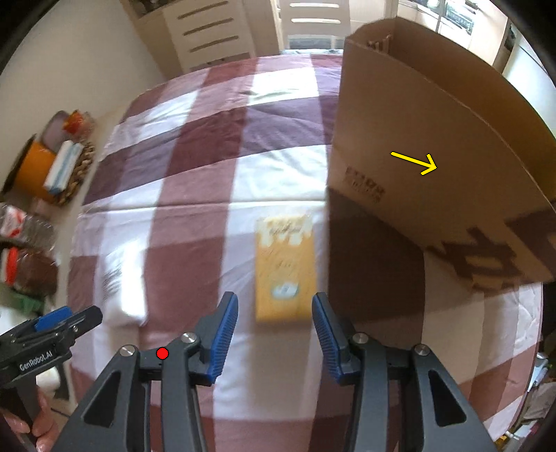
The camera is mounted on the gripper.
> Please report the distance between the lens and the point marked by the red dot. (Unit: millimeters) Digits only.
70
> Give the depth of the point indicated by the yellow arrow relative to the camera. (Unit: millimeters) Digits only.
94
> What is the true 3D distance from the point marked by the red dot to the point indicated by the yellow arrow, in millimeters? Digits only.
168
